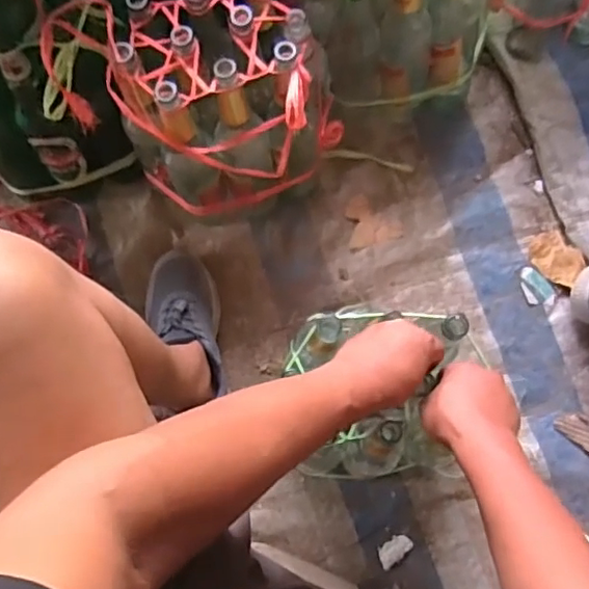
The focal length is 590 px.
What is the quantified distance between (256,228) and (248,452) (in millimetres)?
570

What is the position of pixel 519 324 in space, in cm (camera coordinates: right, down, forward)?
(33.5, 4.8, 87.8)

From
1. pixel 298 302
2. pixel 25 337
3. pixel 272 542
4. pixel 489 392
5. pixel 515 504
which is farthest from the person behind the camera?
pixel 298 302

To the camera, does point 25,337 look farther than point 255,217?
No

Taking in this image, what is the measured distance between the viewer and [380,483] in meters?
0.810

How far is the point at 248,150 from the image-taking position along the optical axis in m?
0.815

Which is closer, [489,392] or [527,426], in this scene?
[489,392]

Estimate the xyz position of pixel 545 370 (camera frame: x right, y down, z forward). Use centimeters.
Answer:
(36.4, 11.2, 84.3)

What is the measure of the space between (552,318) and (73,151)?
2.340ft

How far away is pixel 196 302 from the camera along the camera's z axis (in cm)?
82.1

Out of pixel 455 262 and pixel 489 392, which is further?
pixel 455 262

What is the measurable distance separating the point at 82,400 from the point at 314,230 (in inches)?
23.35

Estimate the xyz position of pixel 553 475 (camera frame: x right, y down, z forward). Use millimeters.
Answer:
(370, 259, 809)

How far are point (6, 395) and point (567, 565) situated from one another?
0.363 meters

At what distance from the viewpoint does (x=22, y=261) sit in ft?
1.191

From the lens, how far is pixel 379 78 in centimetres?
91.8

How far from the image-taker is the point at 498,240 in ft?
2.988

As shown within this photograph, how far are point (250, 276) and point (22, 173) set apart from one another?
340mm

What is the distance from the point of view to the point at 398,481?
81.2cm

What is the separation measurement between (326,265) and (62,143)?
389 millimetres

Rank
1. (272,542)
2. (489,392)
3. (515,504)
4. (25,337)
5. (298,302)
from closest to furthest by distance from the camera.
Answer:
(25,337) < (515,504) < (489,392) < (272,542) < (298,302)

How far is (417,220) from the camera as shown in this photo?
0.915 metres

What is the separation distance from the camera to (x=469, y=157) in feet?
3.069
